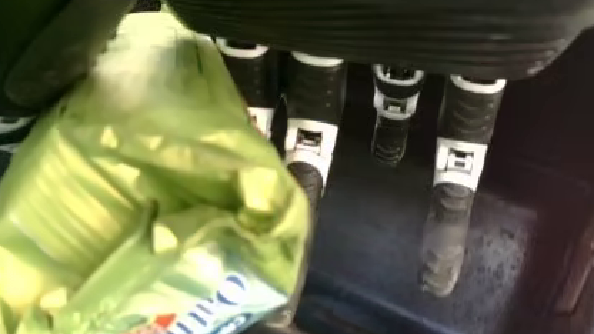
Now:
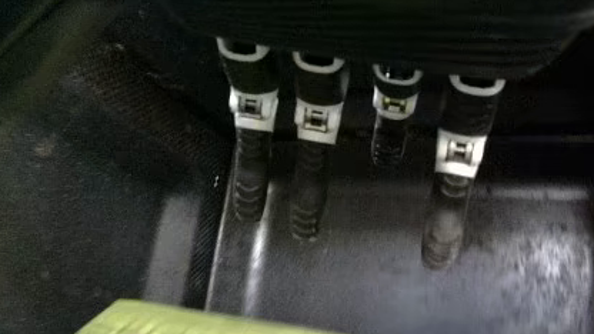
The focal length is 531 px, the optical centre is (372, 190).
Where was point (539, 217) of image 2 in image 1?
[495, 222]
